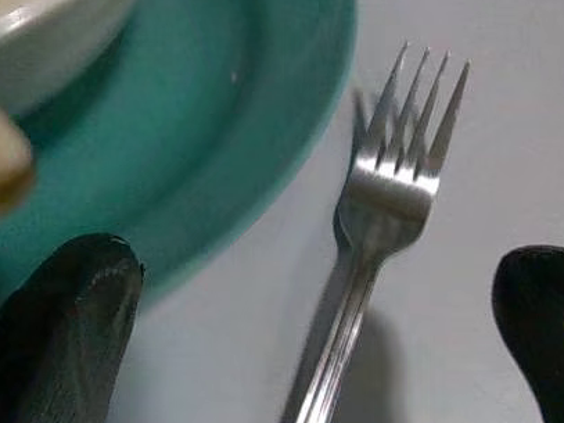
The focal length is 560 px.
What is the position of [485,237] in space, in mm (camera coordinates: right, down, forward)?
(52, 7, 144)

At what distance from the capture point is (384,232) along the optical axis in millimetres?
138

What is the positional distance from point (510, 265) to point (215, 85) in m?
0.089

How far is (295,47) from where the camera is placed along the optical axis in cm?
14.2

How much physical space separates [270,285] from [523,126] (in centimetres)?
8.9

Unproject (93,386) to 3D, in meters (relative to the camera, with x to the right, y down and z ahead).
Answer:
(-0.026, 0.024, 0.077)

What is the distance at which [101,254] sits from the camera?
0.084 m

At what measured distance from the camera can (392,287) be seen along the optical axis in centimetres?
13.5

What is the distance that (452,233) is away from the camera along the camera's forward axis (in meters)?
0.144

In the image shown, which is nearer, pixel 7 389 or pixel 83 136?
pixel 7 389

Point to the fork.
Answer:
(365, 239)

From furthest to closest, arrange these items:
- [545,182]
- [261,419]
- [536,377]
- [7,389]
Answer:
[545,182] > [261,419] > [536,377] > [7,389]

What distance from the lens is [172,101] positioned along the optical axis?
0.496 feet

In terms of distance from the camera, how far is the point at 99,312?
0.079 meters

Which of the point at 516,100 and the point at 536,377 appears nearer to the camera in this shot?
the point at 536,377

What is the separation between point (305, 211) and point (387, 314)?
1.29 inches

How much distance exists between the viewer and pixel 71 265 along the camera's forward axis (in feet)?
0.261

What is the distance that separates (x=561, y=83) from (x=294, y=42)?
88 mm
